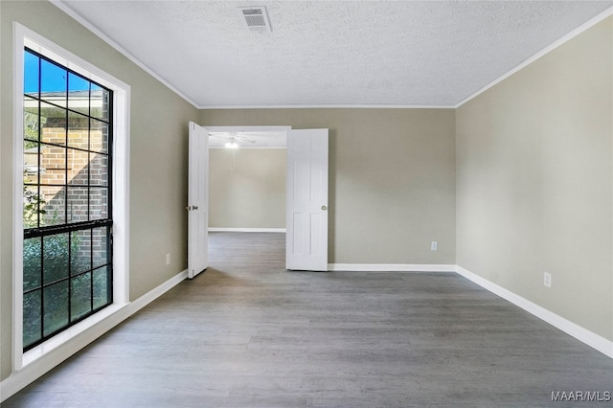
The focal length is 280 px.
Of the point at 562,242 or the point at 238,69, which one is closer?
the point at 562,242

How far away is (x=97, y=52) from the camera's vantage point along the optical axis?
7.59 ft

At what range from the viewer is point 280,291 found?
339 centimetres

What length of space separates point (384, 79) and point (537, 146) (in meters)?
1.69

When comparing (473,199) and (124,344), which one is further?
(473,199)

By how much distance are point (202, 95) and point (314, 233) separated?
8.20ft

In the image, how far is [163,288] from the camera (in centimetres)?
331

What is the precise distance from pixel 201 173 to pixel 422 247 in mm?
3477

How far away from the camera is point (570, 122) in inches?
93.1

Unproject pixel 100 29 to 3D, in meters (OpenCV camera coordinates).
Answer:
(-1.68, -1.42, 2.29)

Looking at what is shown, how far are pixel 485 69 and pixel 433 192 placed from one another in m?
1.78

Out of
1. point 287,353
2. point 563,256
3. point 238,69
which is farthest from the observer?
point 238,69

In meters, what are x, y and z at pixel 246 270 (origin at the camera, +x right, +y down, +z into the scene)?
(-0.92, 1.02, 4.31)

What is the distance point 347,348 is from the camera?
214 cm

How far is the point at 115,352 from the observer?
2.07 metres

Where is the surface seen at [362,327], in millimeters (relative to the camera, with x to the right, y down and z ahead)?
(495, 1087, 2488)

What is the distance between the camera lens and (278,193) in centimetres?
862

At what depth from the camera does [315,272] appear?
420 cm

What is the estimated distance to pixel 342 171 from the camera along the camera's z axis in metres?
4.30

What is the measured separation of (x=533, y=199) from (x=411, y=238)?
1.73 meters

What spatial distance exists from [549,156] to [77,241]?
4.17m

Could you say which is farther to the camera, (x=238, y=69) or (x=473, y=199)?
(x=473, y=199)

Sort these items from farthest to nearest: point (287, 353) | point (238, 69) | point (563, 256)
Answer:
point (238, 69) → point (563, 256) → point (287, 353)
